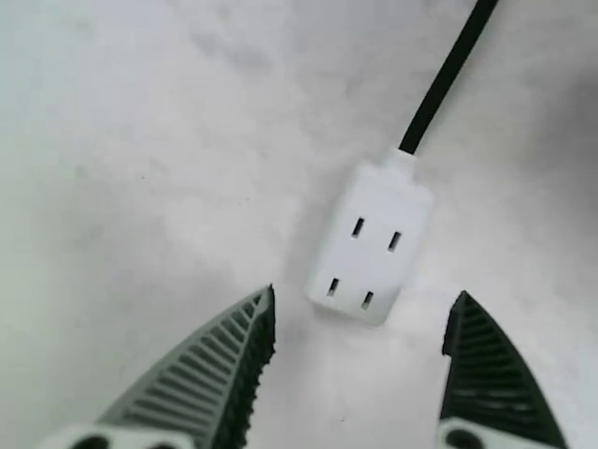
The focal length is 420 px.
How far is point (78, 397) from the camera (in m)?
0.204
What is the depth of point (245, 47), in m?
0.148
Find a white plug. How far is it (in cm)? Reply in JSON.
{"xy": [377, 228], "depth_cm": 14.9}
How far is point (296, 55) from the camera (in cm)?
14.6
